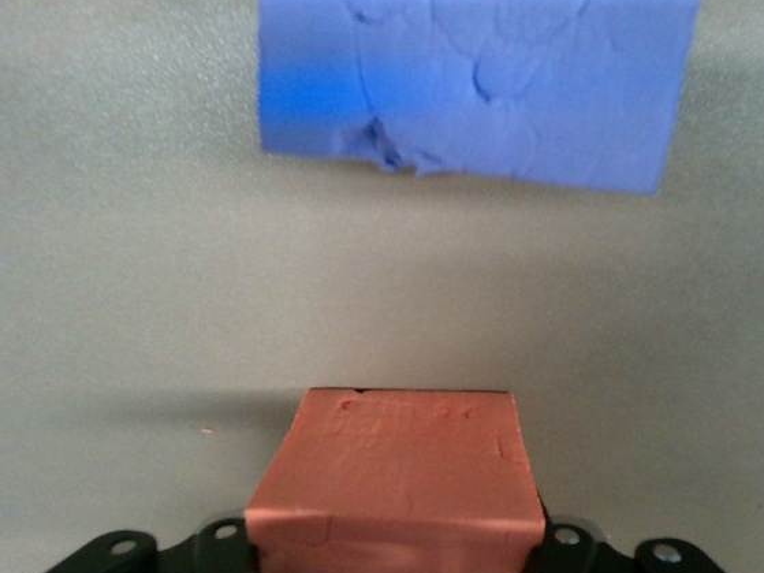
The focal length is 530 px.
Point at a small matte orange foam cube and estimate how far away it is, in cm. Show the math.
Position in the image: (397, 513)
Edge pixels: (248, 508), (541, 508)
Span in pixels = 541 − 248 = 293 px
Physical span ≈ 6.1 cm
Depth = focal length × physical span / span in pixels = 530 × 6.1 / 293 = 11.0 cm
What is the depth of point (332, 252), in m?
0.14
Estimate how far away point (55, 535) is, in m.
0.17
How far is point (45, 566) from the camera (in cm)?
18.0
